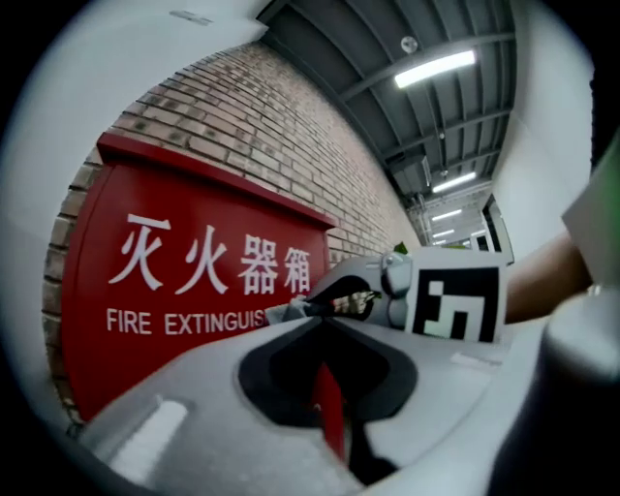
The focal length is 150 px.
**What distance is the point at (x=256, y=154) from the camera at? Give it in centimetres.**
42.7 cm

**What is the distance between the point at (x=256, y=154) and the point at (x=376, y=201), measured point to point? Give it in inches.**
50.0 in

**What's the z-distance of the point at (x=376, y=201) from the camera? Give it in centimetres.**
139.2 cm

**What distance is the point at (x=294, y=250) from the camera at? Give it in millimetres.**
207 mm

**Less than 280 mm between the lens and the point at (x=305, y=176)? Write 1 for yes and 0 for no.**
0

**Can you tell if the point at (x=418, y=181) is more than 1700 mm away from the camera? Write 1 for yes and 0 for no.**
1

